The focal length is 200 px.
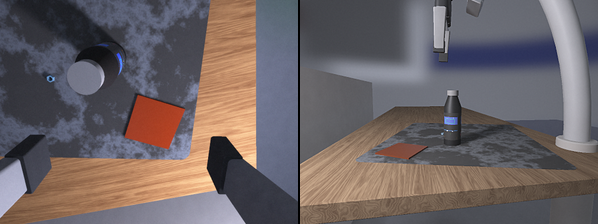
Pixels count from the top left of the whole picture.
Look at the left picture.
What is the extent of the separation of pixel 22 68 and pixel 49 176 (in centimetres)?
21.4

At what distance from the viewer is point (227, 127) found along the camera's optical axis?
0.355 m

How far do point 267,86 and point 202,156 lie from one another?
0.900 m

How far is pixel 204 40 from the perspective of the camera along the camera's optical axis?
296 mm

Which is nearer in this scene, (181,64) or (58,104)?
(181,64)

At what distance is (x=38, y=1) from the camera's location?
0.275m

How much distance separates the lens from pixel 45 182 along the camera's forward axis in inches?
15.77

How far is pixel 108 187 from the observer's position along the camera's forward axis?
0.407 metres

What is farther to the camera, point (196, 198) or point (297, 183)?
point (297, 183)

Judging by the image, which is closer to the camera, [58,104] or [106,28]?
[106,28]

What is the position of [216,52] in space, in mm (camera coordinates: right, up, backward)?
(105, 93, -303)

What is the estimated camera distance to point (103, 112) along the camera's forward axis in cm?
34.0

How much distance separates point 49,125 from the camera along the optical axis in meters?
0.349

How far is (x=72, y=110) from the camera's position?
1.111 ft

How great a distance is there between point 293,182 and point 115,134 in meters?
1.489

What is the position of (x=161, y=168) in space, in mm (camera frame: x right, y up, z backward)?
(25, -112, -389)

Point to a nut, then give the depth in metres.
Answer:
(49, 80), 0.315 metres

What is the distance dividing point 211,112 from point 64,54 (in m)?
0.259

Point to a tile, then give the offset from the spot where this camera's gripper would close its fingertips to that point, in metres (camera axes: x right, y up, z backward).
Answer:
(153, 121), offset (0.020, 0.007, -0.228)

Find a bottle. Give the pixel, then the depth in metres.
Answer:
(96, 68), 0.171 metres
